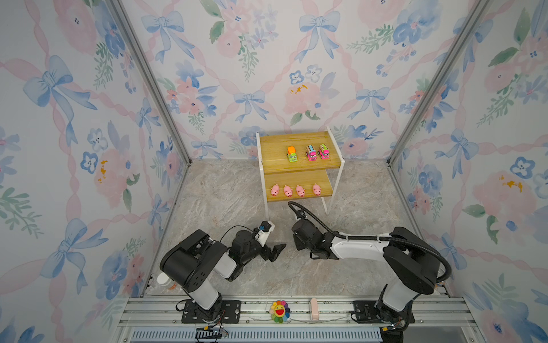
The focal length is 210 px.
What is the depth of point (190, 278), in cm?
44.8
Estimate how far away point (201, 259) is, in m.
0.48
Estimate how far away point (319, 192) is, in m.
0.87
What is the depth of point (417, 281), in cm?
45.6
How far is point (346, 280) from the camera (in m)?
0.83
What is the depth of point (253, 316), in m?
0.75
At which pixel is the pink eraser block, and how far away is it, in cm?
(315, 313), 72.7 cm
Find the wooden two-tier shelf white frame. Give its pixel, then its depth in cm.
(301, 165), 75.3 cm
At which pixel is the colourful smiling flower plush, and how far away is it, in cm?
(280, 310), 75.2 cm
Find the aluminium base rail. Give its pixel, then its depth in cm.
(335, 324), 73.7 cm
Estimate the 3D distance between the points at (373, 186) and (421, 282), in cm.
72.1
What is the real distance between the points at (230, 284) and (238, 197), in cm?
40.8
